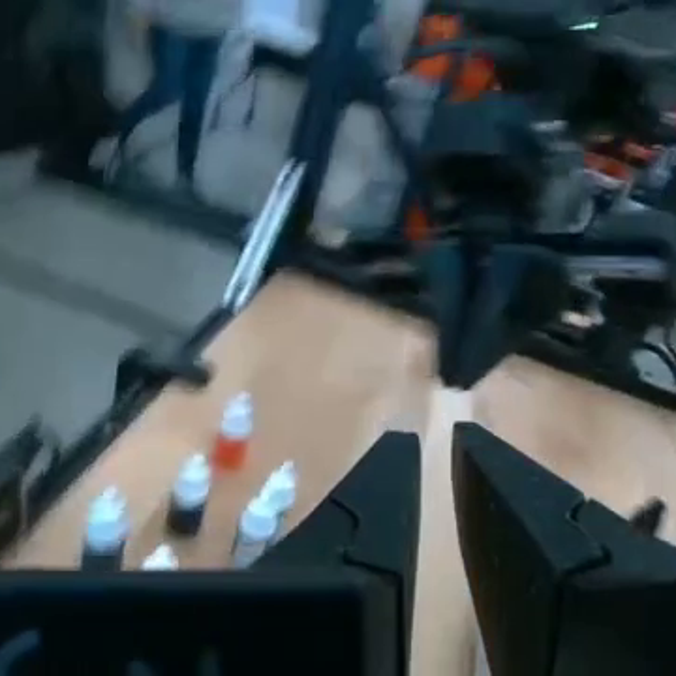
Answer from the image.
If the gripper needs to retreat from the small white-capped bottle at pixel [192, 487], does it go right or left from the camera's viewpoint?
Right
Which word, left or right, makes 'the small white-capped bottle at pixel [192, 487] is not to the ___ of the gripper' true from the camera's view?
Right
